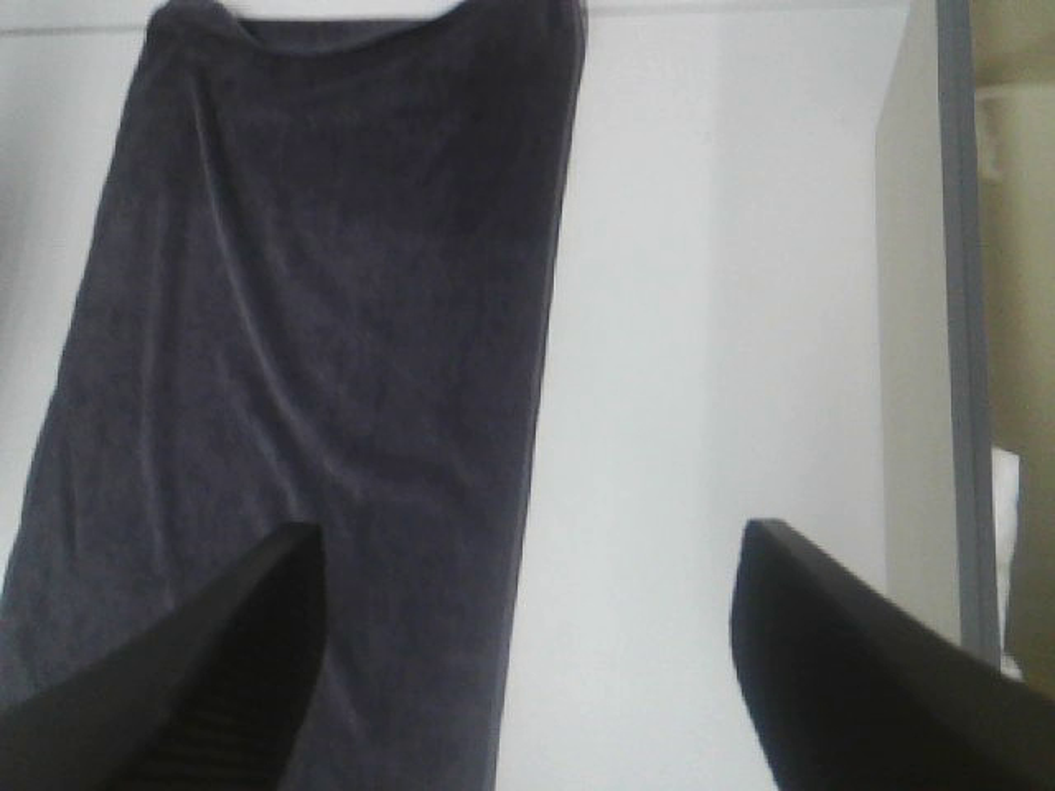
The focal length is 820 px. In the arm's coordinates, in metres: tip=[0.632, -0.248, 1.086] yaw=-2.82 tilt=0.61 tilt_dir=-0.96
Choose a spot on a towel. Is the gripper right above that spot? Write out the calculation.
Towel: pixel (315, 365)
Where the gripper would land: (635, 559)
Offset right in the picture ≈ -0.188 m
Offset up in the picture ≈ 0.113 m
Picture right, in the arm's axes = (cos(yaw), sin(yaw)) = (cos(-2.82), sin(-2.82)) = (-0.949, -0.316)
Picture up, in the arm's axes = (-sin(yaw), cos(yaw)) = (0.316, -0.949)
Move = offset right × picture right + offset up × picture up = -0.188 × (-0.949, -0.316) + 0.113 × (0.316, -0.949) = (0.214, -0.048) m
Goal = tip + move = (0.632, -0.248) + (0.214, -0.048) = (0.846, -0.296) m
Distance to move = √(0.214² + (-0.048)²) = 0.219 m
Lined up (within 0.02 m)? 0.219 ≥ 0.02, so no
